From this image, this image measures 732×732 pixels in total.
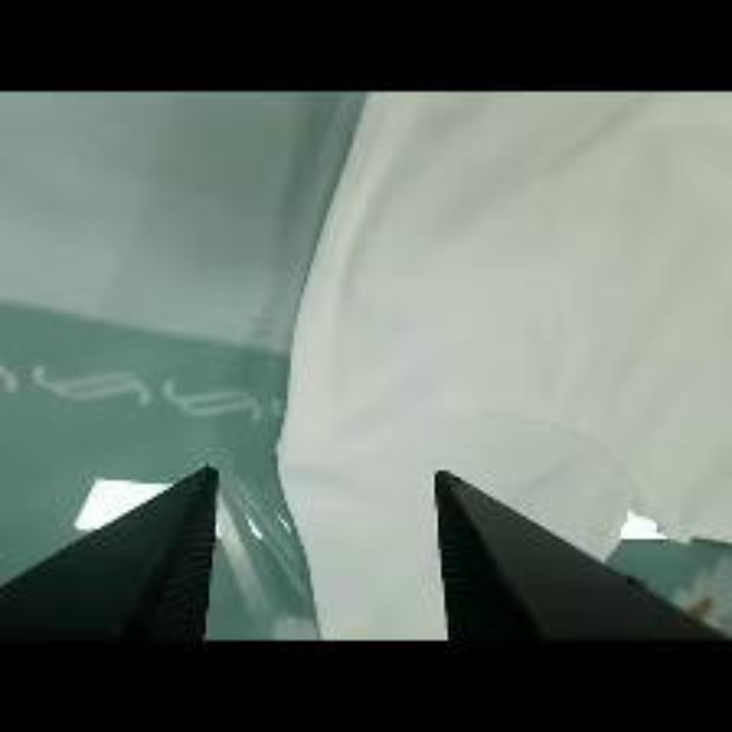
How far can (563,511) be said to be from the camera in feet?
1.198

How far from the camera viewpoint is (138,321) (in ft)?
0.694

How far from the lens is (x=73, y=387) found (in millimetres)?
210

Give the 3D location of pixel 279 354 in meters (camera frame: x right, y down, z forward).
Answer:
(-0.019, -0.007, 0.241)

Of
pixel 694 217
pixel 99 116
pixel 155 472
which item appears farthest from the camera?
pixel 694 217

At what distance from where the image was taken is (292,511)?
0.876ft

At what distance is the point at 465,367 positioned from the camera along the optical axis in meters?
0.286

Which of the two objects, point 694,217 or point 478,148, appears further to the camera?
point 694,217

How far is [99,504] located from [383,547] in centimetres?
11.6

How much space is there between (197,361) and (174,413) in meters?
0.017

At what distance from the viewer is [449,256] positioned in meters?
0.259

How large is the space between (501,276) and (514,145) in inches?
1.80

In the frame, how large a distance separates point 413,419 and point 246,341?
78 mm

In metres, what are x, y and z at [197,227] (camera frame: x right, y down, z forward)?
(-0.038, -0.040, 0.208)

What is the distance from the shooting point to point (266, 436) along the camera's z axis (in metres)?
0.252

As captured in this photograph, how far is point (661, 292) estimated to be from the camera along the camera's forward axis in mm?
328

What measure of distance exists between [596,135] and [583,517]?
0.617 ft

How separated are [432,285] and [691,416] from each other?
0.636 ft

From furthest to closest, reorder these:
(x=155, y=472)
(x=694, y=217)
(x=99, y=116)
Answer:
(x=694, y=217)
(x=155, y=472)
(x=99, y=116)

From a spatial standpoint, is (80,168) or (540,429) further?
(540,429)

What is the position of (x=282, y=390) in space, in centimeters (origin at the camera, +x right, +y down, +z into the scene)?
(-1.8, 0.4, 24.8)

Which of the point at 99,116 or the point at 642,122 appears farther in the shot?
the point at 642,122

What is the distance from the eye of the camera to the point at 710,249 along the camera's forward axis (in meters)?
0.333
